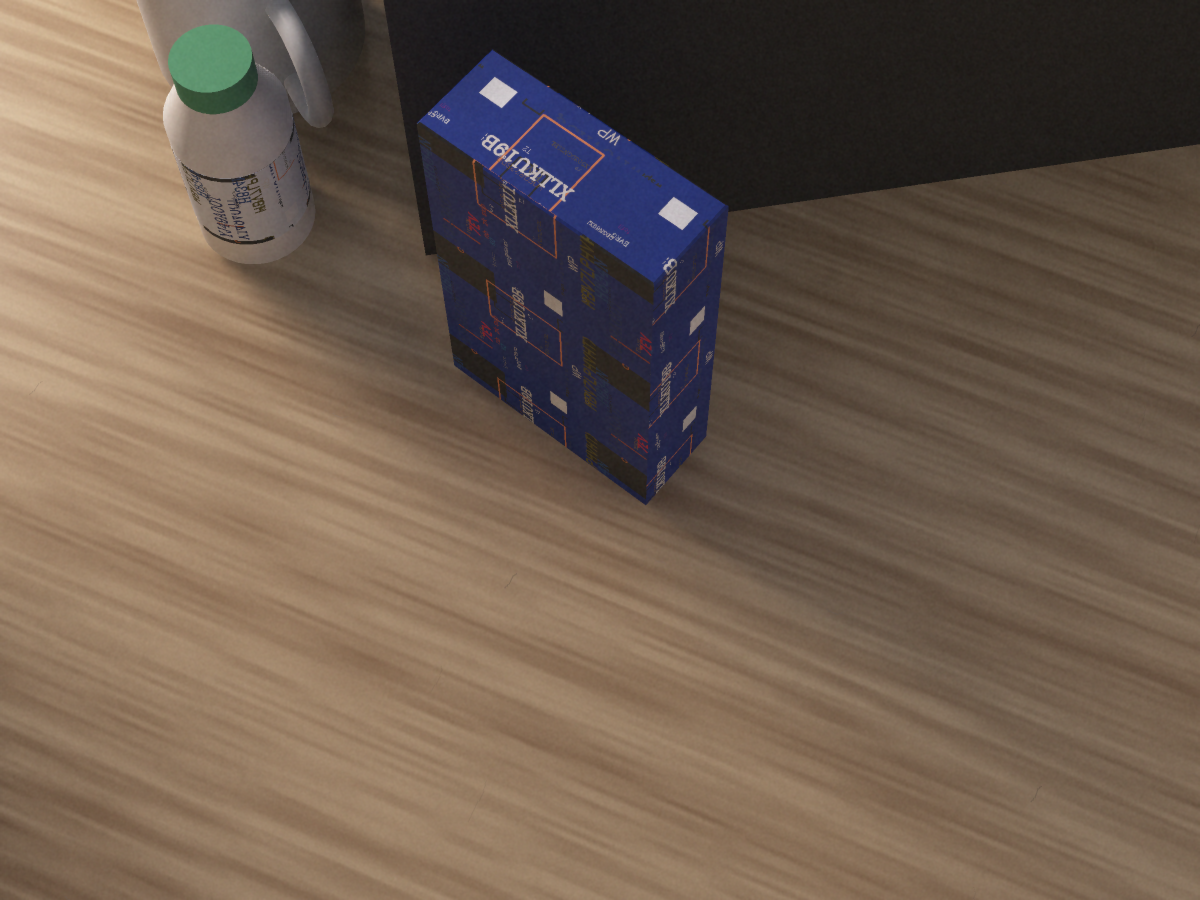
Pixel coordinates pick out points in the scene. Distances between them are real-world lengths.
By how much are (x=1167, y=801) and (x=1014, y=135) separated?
266 mm

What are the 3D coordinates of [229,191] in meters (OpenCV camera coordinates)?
(-0.139, -0.097, 0.727)

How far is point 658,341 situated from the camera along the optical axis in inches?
24.34

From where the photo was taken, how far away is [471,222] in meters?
0.64

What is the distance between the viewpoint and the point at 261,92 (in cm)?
70.6

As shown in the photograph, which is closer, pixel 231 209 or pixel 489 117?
pixel 489 117

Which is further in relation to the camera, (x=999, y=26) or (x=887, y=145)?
(x=887, y=145)

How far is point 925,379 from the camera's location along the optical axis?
0.75 meters

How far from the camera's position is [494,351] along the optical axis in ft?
2.34

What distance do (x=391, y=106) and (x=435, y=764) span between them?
284 millimetres

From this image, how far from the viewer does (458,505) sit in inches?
28.66

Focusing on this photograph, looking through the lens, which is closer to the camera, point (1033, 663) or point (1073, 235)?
point (1033, 663)

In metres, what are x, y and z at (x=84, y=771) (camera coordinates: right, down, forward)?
(-0.182, 0.113, 0.684)

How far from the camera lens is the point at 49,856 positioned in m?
0.67

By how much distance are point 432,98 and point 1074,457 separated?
0.28m

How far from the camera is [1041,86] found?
29.14 inches

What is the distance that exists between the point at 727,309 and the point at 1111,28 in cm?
17.8

